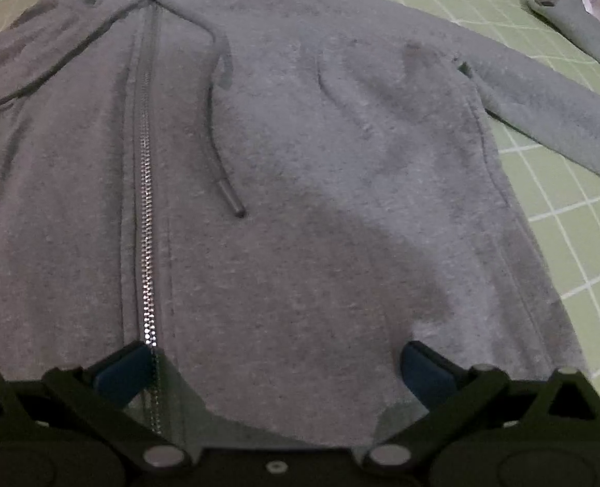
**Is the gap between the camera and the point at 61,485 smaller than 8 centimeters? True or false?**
true

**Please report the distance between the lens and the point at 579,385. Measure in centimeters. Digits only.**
6.9

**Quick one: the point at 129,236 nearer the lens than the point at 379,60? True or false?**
true

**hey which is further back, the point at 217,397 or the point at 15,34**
point at 15,34

